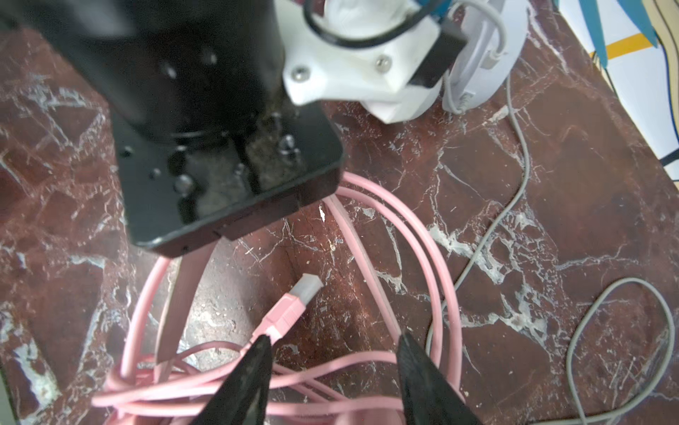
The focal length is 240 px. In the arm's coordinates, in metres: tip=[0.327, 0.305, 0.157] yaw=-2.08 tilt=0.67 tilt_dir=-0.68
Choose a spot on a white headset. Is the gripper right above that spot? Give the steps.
White headset: pixel (515, 43)
Where the gripper would land: (311, 293)
Error right in the image ≈ 0.157 m
Error up in the image ≈ 0.190 m
Image right, in the arm's axes = (cos(yaw), sin(yaw)) = (cos(-2.08), sin(-2.08)) = (-0.487, -0.873)
Image up, in the arm's axes = (-sin(yaw), cos(yaw)) = (0.873, -0.487)
Move = error right × image right + error up × image up = 0.157 × (-0.487, -0.873) + 0.190 × (0.873, -0.487) = (0.089, -0.230) m
Goal = tip + move = (0.327, 0.305) + (0.089, -0.230) = (0.416, 0.075) m
Length of the move = √(0.089² + (-0.230)²) = 0.247 m
Lined up (within 0.02 m)? 0.247 ≥ 0.02, so no
